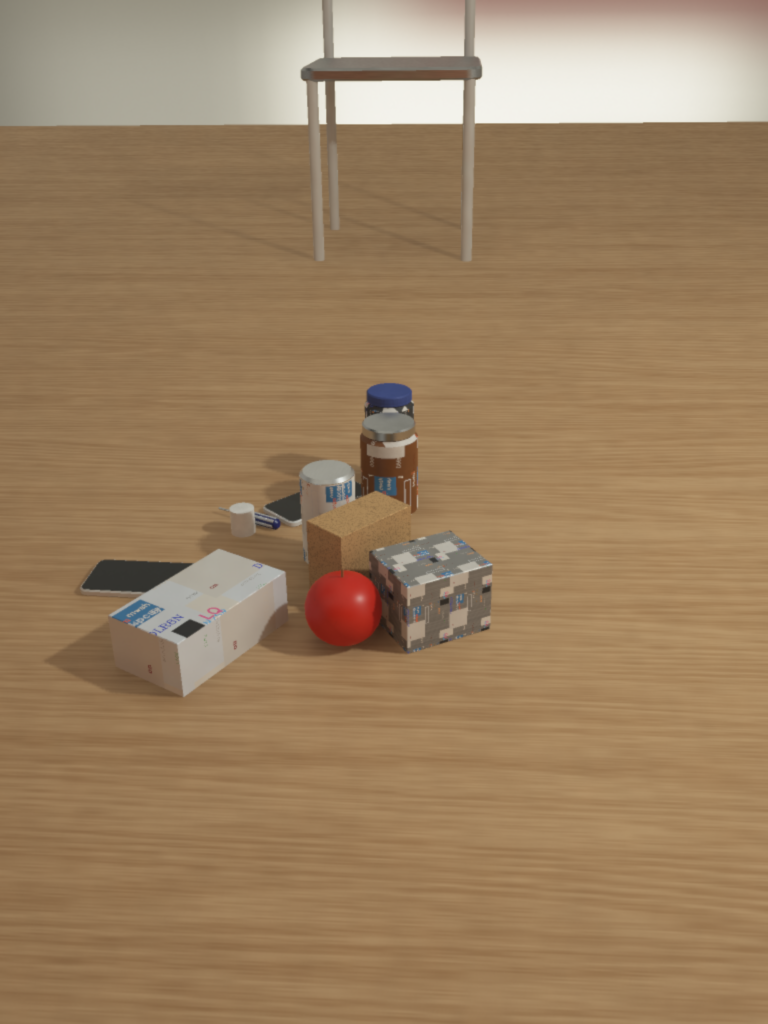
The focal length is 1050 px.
1. Report the point-to-point distance between the spot at pixel <401, 588> and the screwdriver at <263, 520>.
A) 71.4 cm
B) 33.8 cm
C) 49.2 cm
B) 33.8 cm
2. The spot at pixel <299, 572> or the box at <432, 590>, farther from camera?
A) the spot at pixel <299, 572>
B) the box at <432, 590>
A) the spot at pixel <299, 572>
3. Camera distance of the spot at pixel <643, 980>?
A) 35.9 cm
B) 75.0 cm
C) 17.2 cm
B) 75.0 cm
